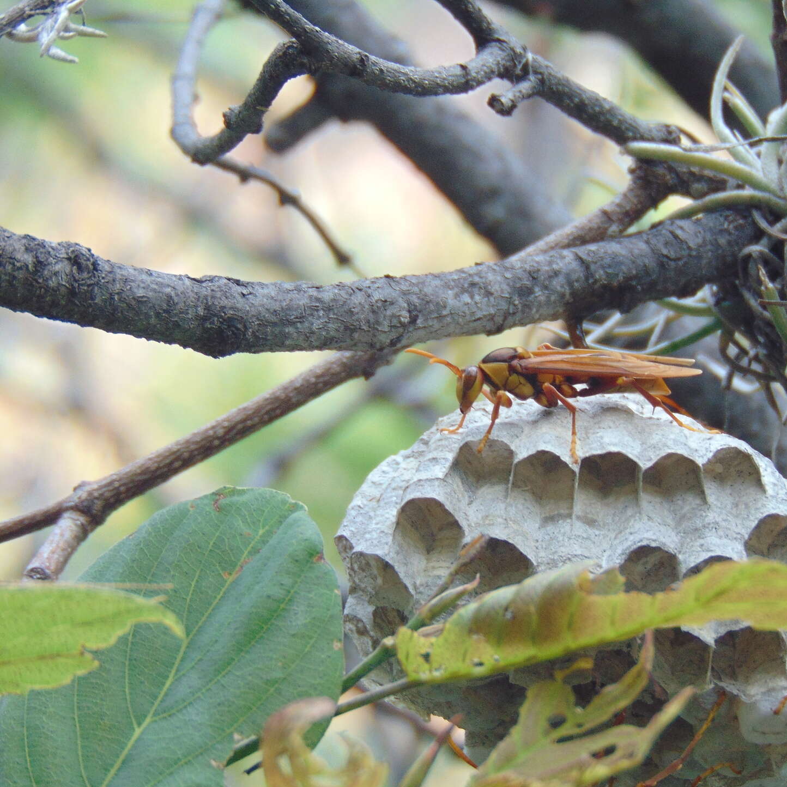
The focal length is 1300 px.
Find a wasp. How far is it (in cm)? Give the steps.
Pixel: (563, 381)
Edges: (406, 350), (699, 374)
Apparent size = sqrt((699 - 406)^2 + (374 - 350)^2) = 294 px
Actual size ≈ 2.7 cm
Distance = focal length * actual size / apparent size = 1300 * 2.7 / 294 = 11.9 cm
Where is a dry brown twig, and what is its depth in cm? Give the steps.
Pixel: (171, 462)
Edges: (0, 539), (385, 355)
Apparent size = sqrt((385 - 0)^2 + (539 - 355)^2) = 427 px
Actual size ≈ 3.9 cm
Distance = focal length * actual size / apparent size = 1300 * 3.9 / 427 = 11.9 cm
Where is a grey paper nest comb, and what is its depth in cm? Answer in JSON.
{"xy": [605, 525], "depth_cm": 11.0}
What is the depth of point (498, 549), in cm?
10.8
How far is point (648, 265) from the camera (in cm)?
12.1
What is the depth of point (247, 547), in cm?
9.8
